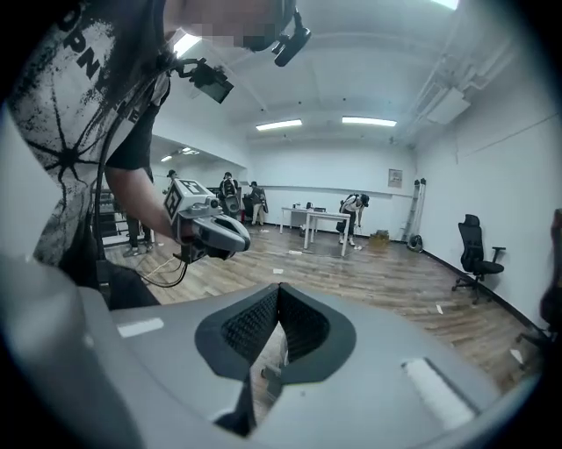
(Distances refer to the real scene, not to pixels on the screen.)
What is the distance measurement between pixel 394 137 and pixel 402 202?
2.033 metres

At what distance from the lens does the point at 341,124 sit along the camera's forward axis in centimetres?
304.0

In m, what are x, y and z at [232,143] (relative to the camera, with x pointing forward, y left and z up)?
(3.707, 1.541, 2.360)

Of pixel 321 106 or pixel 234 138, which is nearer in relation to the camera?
pixel 321 106

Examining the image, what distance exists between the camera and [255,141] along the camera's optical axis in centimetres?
451.7

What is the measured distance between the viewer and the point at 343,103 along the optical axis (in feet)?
7.572

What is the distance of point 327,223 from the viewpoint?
4.144m

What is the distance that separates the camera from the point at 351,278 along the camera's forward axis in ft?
5.750

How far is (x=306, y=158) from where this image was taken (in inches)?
161.18

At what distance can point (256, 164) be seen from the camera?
4.620 m

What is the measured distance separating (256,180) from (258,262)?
11.014 feet

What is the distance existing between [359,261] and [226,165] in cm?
460.4

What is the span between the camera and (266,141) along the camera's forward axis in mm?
4401

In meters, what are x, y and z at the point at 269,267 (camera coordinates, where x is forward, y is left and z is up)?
(2.076, 0.197, -0.799)

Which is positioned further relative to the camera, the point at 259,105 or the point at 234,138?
the point at 234,138

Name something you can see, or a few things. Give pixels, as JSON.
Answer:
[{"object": "table", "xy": [320, 215]}]

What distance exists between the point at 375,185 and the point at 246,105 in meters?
4.350

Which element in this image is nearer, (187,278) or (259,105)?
(187,278)
